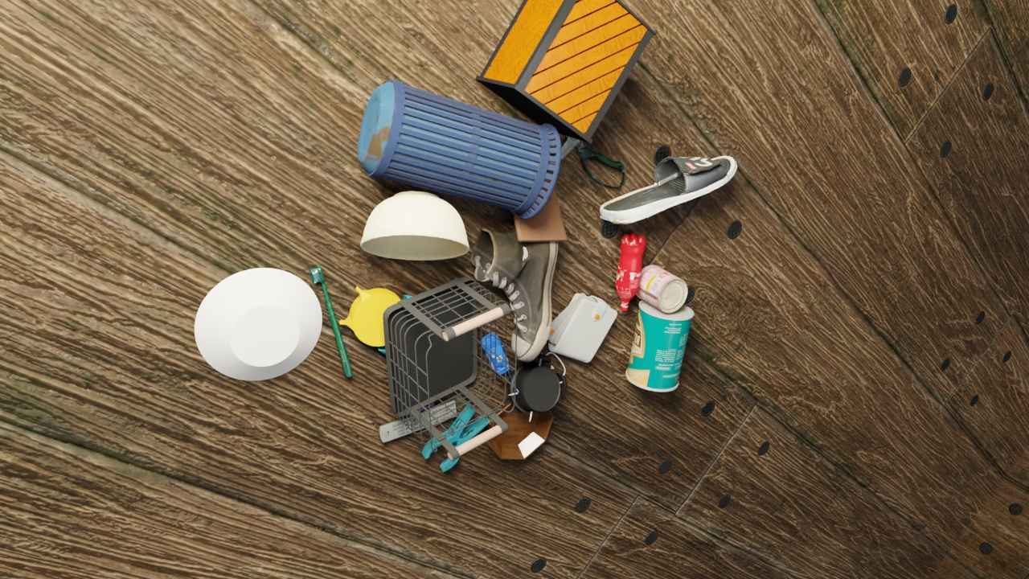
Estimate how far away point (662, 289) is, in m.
1.294
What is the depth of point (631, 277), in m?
1.284
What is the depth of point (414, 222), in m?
1.000
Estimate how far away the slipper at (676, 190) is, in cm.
123.4
